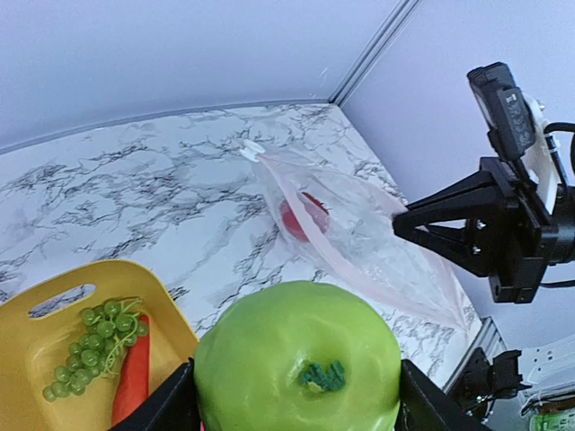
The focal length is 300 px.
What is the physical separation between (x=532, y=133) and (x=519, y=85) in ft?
1.68

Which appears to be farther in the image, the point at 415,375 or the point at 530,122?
the point at 530,122

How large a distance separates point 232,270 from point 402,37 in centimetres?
66.2

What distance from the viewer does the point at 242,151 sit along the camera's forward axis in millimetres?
548

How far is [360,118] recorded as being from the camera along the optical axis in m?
0.79

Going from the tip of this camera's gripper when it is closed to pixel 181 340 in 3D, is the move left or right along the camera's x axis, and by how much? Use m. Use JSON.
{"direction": "left", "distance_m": 0.116}

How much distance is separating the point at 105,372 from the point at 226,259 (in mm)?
231

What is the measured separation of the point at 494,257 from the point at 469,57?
0.57 m

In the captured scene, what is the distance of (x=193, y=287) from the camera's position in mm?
386

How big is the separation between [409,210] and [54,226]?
43.1cm

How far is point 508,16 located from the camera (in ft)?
1.36

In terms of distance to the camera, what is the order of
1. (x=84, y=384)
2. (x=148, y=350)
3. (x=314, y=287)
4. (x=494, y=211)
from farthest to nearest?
(x=148, y=350) → (x=84, y=384) → (x=494, y=211) → (x=314, y=287)

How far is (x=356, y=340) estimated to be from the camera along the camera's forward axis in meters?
0.08

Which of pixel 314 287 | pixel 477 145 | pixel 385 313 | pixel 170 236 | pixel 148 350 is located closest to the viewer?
pixel 314 287

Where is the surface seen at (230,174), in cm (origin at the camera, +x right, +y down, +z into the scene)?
(-10.8, -8.1, 51.0)

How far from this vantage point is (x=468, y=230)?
0.615ft

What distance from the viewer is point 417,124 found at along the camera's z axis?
2.203 feet

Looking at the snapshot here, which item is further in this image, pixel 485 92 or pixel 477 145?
pixel 477 145

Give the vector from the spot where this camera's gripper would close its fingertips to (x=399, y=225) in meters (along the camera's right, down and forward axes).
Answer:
(0.075, -0.050, 0.116)

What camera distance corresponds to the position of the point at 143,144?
460mm

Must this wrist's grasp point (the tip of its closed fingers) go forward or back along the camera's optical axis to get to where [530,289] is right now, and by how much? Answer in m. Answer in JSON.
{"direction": "forward", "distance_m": 0.057}

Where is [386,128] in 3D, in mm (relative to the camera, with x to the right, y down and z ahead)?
(244, -241, 740)

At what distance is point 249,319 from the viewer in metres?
0.08

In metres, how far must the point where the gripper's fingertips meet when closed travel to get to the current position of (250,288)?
0.34

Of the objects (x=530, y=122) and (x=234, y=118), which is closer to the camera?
(x=530, y=122)

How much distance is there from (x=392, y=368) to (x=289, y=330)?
3.2 centimetres

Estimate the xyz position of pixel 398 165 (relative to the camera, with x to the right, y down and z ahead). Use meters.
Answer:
(0.272, -0.144, 0.744)
